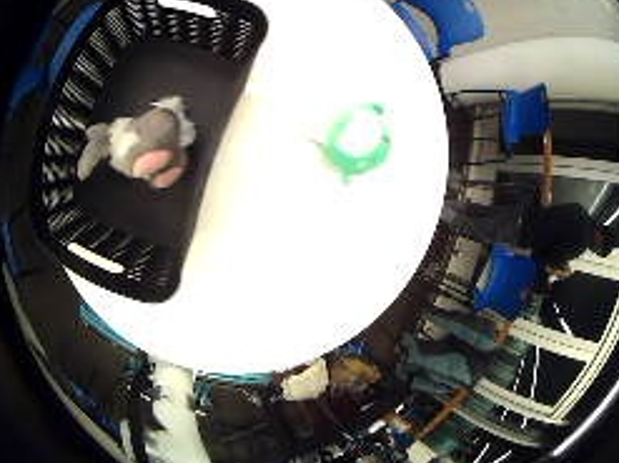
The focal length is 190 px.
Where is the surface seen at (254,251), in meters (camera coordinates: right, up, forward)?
(-0.101, -0.038, 0.341)

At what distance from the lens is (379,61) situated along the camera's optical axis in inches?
11.99

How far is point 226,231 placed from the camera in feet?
1.03

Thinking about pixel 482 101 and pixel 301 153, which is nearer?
pixel 301 153

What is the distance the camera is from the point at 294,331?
424mm

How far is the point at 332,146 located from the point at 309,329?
41.1 cm

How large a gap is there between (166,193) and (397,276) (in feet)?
1.89

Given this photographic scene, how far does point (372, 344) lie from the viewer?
5.833ft

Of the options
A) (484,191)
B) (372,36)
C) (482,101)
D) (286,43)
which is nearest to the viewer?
(286,43)

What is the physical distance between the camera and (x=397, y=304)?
1.76 metres

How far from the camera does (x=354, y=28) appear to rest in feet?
0.85

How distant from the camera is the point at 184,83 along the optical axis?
208 millimetres

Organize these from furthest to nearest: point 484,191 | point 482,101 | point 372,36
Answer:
1. point 484,191
2. point 482,101
3. point 372,36

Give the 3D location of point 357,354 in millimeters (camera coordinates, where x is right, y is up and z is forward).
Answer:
(302, -881, 1182)

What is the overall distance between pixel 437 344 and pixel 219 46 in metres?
1.89

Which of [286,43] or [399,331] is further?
[399,331]

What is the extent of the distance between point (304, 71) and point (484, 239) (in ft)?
5.32

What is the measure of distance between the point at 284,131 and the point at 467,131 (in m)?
2.71

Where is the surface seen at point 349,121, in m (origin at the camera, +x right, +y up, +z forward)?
(0.060, 0.172, 0.254)

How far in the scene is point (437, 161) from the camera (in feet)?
1.49

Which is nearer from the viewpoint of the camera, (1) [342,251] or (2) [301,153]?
(2) [301,153]

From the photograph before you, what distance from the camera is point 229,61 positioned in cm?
21.6

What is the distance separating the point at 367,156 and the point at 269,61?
250 millimetres
